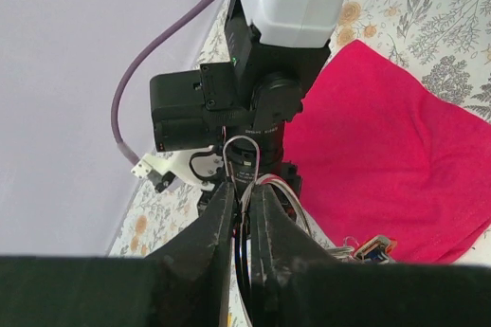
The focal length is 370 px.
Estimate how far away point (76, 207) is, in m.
0.760
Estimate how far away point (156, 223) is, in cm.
72.4
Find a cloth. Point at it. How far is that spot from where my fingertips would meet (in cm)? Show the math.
Where the fingertips would meet: at (241, 189), depth ~ 14.9 cm
Cloth: at (398, 164), depth ~ 42.7 cm
Ahead = object depth - fingertip depth = 42.7 - 14.9 = 27.8 cm
Right of the fingertips ~ 17.6 cm
Down from the fingertips ~ 0.6 cm
Distance = sqrt(ahead**2 + right**2 + down**2) = sqrt(27.8**2 + 17.6**2 + 0.6**2) = 32.9 cm
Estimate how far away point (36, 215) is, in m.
0.713
